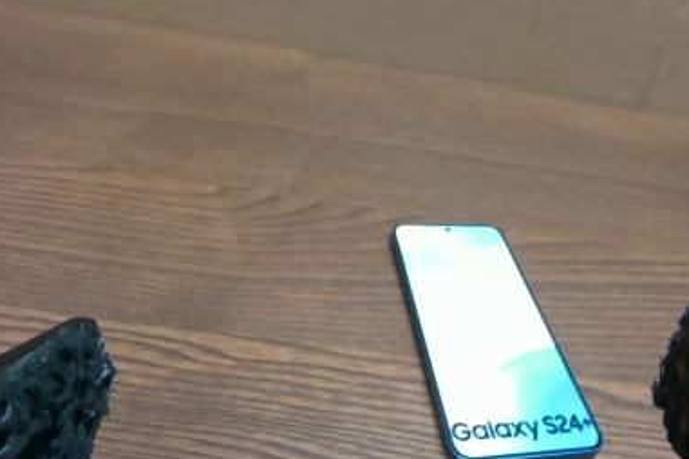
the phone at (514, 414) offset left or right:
right 5.6 centimeters
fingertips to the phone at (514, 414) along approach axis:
12.2 centimeters
